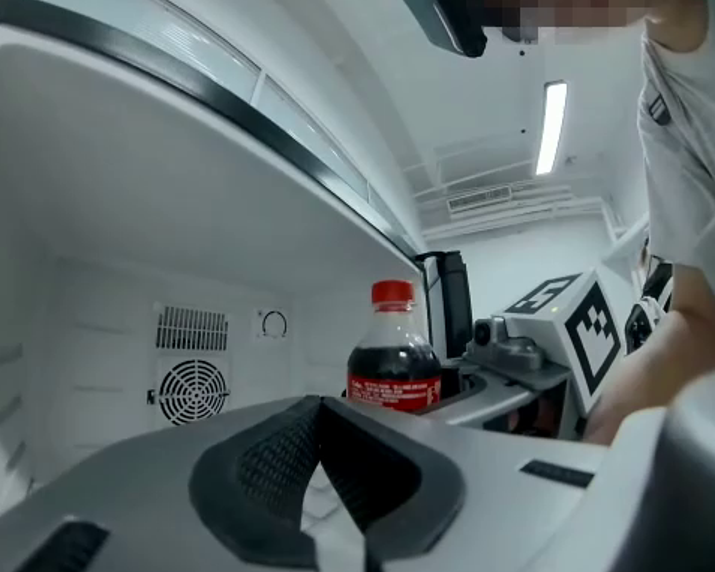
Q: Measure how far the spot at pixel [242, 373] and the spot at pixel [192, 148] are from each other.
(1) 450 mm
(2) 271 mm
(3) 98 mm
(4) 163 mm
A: (2) 271 mm
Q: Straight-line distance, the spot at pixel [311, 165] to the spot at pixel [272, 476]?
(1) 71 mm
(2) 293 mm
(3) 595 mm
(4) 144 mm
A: (4) 144 mm
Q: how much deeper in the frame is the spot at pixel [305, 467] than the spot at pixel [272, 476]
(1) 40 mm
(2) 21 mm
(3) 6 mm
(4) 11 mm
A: (2) 21 mm
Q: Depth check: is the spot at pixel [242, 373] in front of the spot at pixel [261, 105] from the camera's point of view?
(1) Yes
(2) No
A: (1) Yes
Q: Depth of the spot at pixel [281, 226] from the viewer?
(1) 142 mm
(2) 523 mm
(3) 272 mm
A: (1) 142 mm
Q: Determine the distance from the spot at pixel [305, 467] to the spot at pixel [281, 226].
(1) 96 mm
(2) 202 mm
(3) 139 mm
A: (3) 139 mm
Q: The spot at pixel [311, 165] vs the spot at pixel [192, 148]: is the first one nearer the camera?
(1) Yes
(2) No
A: (2) No
